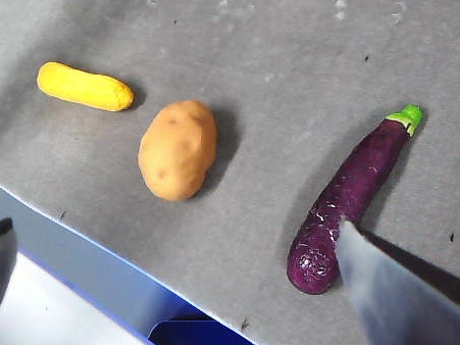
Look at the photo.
Operator: If the picture loses rows of pixels from its bottom, does the yellow corn cob outlast the tan potato? Answer in JSON.
Robot: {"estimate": "yes"}
Operator: If you stood in front of the camera looking at it, would the yellow corn cob be on your right? Answer in JSON.
Robot: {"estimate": "yes"}
Operator: A hand reaching in from which edge of the photo is more likely to knock the yellow corn cob, left or right? Answer in JSON.
Robot: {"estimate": "left"}
Operator: Pushing a blind up over this picture from the bottom, which disappears first: the yellow corn cob or the tan potato? Answer in JSON.
Robot: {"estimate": "the tan potato"}
